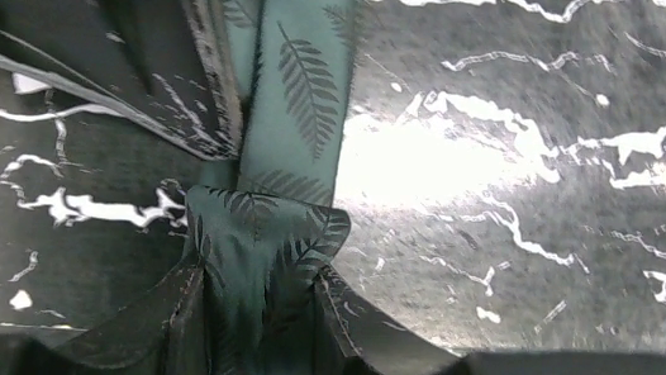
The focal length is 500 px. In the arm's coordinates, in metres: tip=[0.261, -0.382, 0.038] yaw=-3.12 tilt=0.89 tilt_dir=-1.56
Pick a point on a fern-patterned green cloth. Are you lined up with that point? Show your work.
Fern-patterned green cloth: at (266, 227)
Going straight down, the gripper lands at: (264, 263)
Offset right in the image ≈ 0.001 m
Offset up in the image ≈ 0.012 m
Image right, in the arm's axes = (cos(yaw), sin(yaw)) = (cos(-3.12), sin(-3.12)) = (-1.000, -0.022)
Image up, in the arm's axes = (-sin(yaw), cos(yaw)) = (0.022, -1.000)
Move = offset right × image right + offset up × image up = 0.001 × (-1.000, -0.022) + 0.012 × (0.022, -1.000) = (-0.001, -0.012) m
Target = tip + move = (0.261, -0.382) + (-0.001, -0.012) = (0.260, -0.394) m
Distance to move = √((-0.001)² + (-0.012)²) = 0.012 m
Lined up (within 0.02 m)? 0.012 < 0.02, so yes
